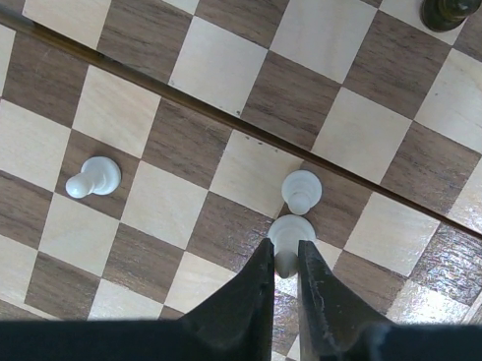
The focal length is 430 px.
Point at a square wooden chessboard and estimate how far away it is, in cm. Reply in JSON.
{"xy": [0, 109], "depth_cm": 17.3}
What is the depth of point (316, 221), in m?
0.18
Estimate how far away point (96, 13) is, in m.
0.16
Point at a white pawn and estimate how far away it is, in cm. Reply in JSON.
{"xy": [99, 178], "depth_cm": 16.8}
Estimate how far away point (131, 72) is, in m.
0.17
